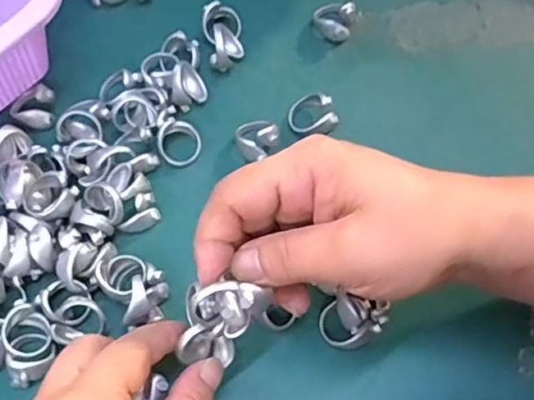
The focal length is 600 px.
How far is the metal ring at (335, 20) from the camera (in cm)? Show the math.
Endpoints: (311, 21), (356, 21)
Actual size ≈ 2.7 cm
Size in the image = 356 − 311 = 45 px
Depth = focal length × actual size ÷ size in the image = 600 × 2.7 ÷ 45 = 36.0 cm
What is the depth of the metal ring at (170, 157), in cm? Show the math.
Endpoints: (179, 119), (179, 168)
Actual size ≈ 2.8 cm
Size in the image = 168 − 119 = 49 px
Depth = focal length × actual size ÷ size in the image = 600 × 2.8 ÷ 49 = 34.3 cm
